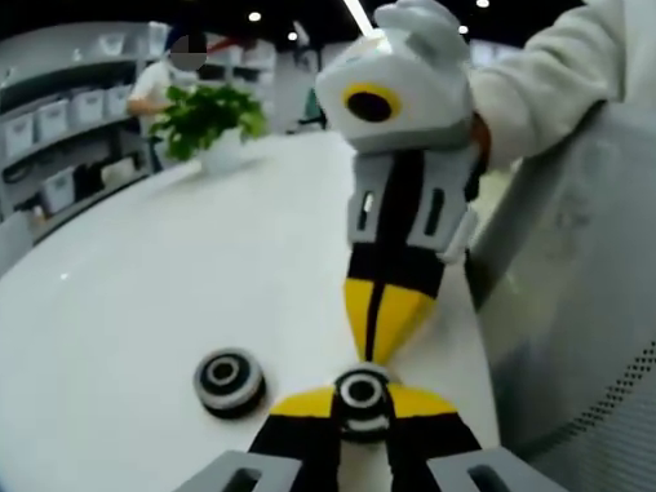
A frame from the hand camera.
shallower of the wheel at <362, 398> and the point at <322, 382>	the wheel at <362, 398>
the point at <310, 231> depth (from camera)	33.5 centimetres
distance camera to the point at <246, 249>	30.7 centimetres
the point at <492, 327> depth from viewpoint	18.5 centimetres
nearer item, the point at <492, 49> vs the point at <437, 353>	the point at <437, 353>
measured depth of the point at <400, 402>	8.9 centimetres
